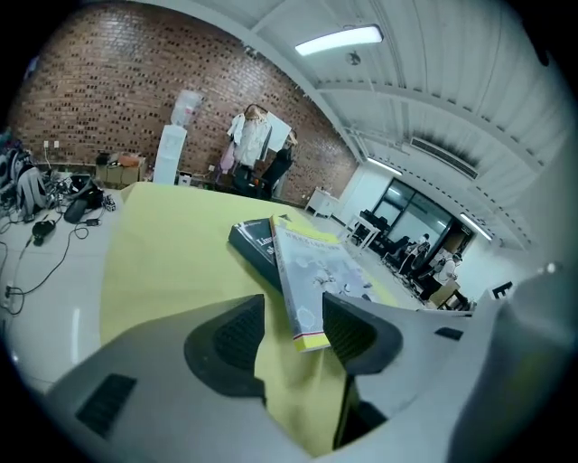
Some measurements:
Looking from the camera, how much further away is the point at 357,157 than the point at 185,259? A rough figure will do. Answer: 4.2 meters
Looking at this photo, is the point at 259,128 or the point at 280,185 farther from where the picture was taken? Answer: The point at 280,185
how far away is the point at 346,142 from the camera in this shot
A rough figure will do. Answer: 3.6 meters
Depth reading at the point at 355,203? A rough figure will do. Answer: 4.9 meters
